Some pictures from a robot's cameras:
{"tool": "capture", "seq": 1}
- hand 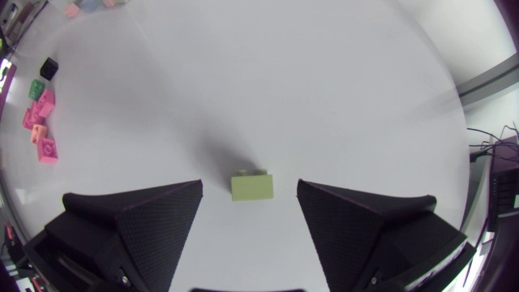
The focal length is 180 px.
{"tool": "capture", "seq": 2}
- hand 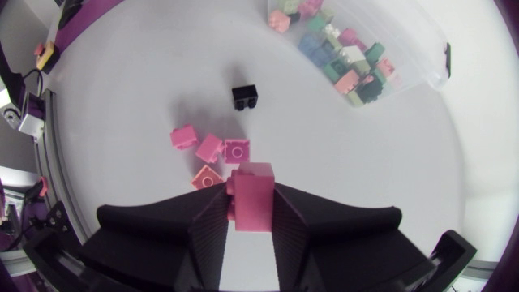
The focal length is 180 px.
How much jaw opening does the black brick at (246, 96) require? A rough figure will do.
0.03 metres
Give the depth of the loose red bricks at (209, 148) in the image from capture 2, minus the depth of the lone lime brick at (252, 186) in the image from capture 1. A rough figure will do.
0.08 metres
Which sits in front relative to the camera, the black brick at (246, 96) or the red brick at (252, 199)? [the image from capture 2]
the red brick
